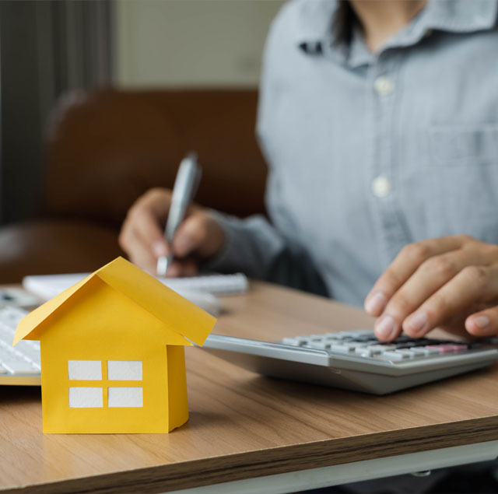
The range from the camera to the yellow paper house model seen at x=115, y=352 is 57.6 cm.
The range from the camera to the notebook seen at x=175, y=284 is 86.4 cm.
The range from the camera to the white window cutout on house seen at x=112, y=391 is 57.8 cm.
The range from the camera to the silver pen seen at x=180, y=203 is 94.7 cm.
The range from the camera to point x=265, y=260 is 105.4 cm.
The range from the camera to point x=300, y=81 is 111.1 cm.
